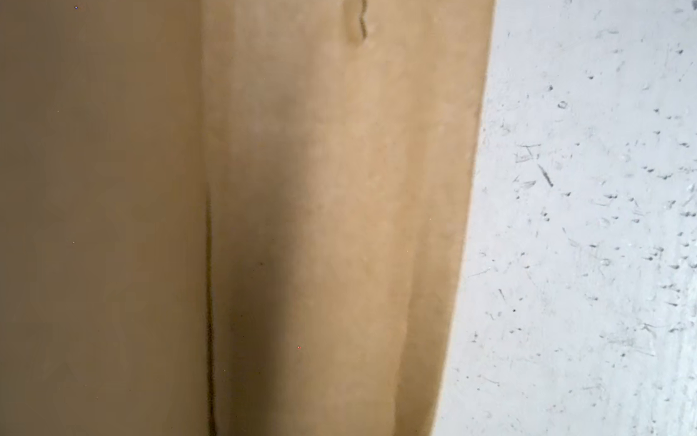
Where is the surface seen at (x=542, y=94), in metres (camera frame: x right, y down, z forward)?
(0.092, -0.055, 0.221)

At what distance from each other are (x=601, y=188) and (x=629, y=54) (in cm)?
5.7

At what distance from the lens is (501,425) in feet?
0.718

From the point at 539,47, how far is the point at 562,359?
0.142 metres

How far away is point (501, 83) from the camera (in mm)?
226

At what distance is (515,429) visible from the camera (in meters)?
0.217

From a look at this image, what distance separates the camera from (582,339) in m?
0.211

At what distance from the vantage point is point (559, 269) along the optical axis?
0.215 meters

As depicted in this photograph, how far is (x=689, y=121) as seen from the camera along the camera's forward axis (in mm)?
205

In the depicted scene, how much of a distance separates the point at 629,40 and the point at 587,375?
14.5 centimetres

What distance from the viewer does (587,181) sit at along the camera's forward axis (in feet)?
0.702

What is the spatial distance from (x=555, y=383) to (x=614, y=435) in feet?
0.103

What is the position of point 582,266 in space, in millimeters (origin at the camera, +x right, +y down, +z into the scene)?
(109, 22, 213)

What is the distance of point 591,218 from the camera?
21.3cm

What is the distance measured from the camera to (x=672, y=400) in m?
0.201

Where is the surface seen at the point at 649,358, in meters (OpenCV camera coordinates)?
(0.135, 0.061, 0.204)
